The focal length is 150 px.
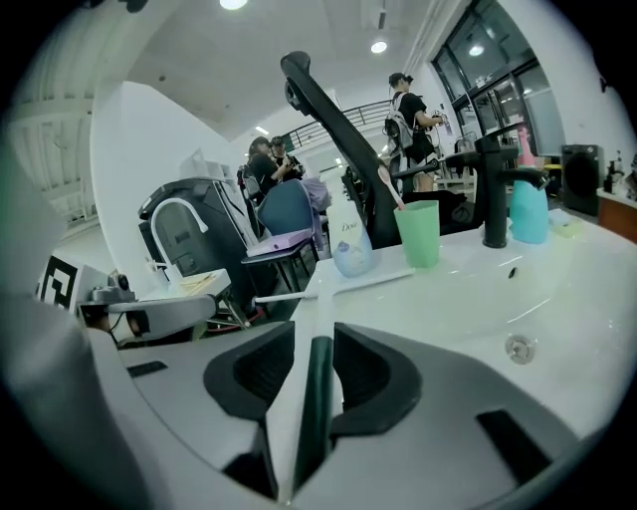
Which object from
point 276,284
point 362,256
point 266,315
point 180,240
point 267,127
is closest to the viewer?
point 362,256

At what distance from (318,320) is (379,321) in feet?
0.252

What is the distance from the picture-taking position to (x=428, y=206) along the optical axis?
0.635ft

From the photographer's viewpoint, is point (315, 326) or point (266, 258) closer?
point (315, 326)

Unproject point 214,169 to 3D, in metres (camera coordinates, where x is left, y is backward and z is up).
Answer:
(1.709, -2.049, 1.371)

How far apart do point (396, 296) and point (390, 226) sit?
0.230m

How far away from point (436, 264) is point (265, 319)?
1.024 m

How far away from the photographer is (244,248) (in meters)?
1.066

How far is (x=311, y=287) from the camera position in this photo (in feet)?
0.842

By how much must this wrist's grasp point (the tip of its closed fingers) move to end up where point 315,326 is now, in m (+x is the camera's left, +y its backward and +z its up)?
(-0.005, -0.070, -0.041)

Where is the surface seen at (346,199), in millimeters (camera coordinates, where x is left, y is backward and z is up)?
(-45, -213, 77)

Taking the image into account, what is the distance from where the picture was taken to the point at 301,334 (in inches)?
6.73

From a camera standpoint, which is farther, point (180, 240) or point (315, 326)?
point (180, 240)

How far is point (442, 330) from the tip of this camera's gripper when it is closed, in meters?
0.132

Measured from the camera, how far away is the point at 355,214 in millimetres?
215

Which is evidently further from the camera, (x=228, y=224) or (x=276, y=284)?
(x=276, y=284)

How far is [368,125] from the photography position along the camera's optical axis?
3966 millimetres

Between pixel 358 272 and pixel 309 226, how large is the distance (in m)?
0.802

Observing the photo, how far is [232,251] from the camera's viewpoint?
945 mm

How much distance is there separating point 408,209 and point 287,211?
2.880 ft

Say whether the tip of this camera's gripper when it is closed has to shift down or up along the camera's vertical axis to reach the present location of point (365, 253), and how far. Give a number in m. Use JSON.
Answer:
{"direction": "up", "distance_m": 0.050}

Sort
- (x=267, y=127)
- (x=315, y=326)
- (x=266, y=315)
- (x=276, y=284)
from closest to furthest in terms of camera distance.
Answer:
(x=315, y=326) → (x=266, y=315) → (x=276, y=284) → (x=267, y=127)

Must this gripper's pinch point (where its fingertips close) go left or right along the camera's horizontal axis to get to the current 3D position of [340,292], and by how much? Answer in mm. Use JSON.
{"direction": "right", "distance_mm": 44}

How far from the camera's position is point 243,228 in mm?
1122

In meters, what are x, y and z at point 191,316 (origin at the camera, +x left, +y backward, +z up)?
(0.113, -0.107, -0.059)

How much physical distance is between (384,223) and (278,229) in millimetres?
828

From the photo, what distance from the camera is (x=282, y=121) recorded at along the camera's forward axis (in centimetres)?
428.5
